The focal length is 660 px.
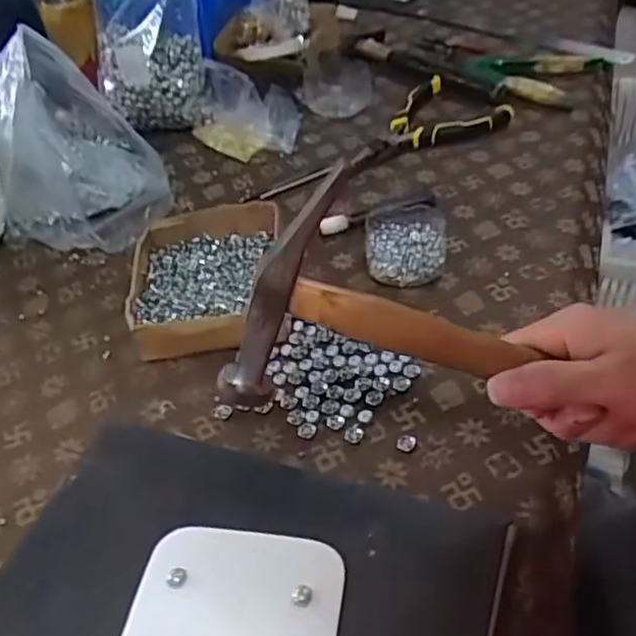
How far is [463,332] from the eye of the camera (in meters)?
0.342

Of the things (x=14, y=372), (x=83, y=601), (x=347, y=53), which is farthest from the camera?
(x=347, y=53)

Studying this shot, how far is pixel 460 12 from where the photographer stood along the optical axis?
0.889 m

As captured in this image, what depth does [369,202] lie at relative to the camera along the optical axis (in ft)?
2.092

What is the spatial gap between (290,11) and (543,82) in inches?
13.33

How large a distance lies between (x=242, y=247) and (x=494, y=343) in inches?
11.92

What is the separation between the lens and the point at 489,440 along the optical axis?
44.6 centimetres

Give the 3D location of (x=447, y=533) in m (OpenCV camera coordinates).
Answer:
(0.080, 0.132, 0.406)

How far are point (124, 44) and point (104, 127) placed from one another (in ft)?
0.300

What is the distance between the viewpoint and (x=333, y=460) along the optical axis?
45.3 centimetres

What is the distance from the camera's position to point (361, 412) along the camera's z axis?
473 mm

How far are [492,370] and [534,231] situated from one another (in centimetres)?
27.5

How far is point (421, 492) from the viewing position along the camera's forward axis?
1.401 feet

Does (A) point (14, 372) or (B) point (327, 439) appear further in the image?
(A) point (14, 372)

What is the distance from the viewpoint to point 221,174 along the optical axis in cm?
68.9

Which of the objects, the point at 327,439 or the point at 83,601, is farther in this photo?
the point at 327,439

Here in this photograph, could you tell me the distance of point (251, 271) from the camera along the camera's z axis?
0.575 meters

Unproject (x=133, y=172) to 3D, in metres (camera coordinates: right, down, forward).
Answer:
(-0.183, -0.144, 0.655)

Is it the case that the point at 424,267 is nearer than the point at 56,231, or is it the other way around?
the point at 424,267

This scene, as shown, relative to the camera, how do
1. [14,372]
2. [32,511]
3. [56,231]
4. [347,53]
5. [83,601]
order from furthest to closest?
[347,53] > [56,231] > [14,372] > [32,511] > [83,601]

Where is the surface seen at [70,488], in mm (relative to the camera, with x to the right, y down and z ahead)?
(-168, 116, 457)

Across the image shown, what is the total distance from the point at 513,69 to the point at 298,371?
1.571 ft

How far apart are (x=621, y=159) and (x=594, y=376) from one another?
1.425m
